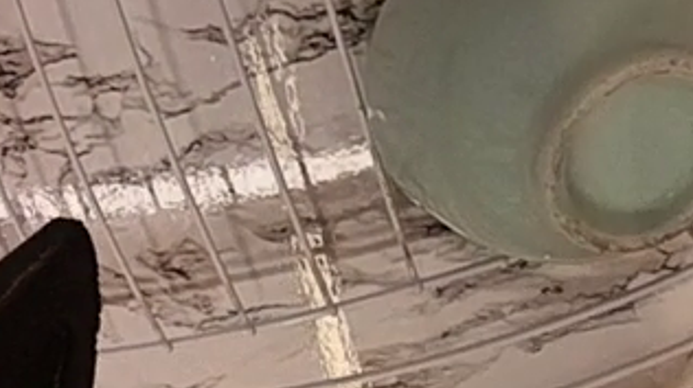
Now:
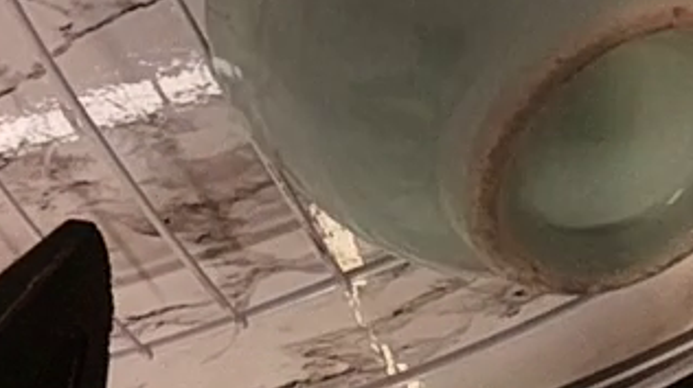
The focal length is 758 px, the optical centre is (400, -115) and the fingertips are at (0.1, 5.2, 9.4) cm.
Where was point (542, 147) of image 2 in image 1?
[590, 151]
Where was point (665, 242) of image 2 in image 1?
[661, 226]
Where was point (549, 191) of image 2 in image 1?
[594, 181]
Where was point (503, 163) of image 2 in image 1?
[567, 156]
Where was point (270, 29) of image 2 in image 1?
[425, 68]
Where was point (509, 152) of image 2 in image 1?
[571, 149]
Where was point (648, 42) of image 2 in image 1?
[654, 83]
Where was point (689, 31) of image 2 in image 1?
[678, 77]
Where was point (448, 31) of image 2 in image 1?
[540, 69]
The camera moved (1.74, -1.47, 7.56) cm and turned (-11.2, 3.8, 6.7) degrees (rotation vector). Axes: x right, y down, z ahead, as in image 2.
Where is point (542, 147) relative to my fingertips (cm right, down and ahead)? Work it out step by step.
Match in image 1: (590, 151)
Lens distortion: noticeable, but triangulation still works here
Corrected for the turn = (590, 151) rotated by (11.2, -3.8, -6.7) degrees = (550, -28)
Disparity in y = -28 - 147 = -175 px
Pixels from centre = -28 - (-115) = 87 px
Depth = (focal length * move down - pixels from centre * move ahead) / disparity = (758 * (-1.47) - 87 * 7.56) / (-175) = (-1114.26 - 657.72) / (-175) = -1771.98 / (-175) = 10.1 cm
Right of the camera: about 2.0 cm
Down from the camera: about 3.7 cm
From the fingertips = (right, down, depth) - fingertips = (2.0, 3.7, 10.1) - (0.1, 5.2, 9.4) = (1.9, -1.5, 0.7) cm
Between the fingers? maybe
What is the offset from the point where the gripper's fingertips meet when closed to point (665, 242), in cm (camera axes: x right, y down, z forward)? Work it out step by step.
Match in image 1: (661, 226)
Lens distortion: noticeable, but triangulation still works here
Corrected for the turn = (661, 226) rotated by (11.2, -3.8, -6.7) degrees = (619, 29)
Disparity in y = 29 - 242 = -213 px
Pixels from centre = 29 - (-115) = 144 px
Depth = (focal length * move down - pixels from centre * move ahead) / disparity = (758 * (-1.47) - 144 * 7.56) / (-213) = (-1114.26 - 1088.64) / (-213) = -2202.9 / (-213) = 10.3 cm
Right of the camera: about 4.1 cm
Down from the camera: about 5.5 cm
From the fingertips = (right, down, depth) - fingertips = (4.1, 5.5, 10.3) - (0.1, 5.2, 9.4) = (4.0, 0.3, 0.9) cm
Between the fingers? maybe
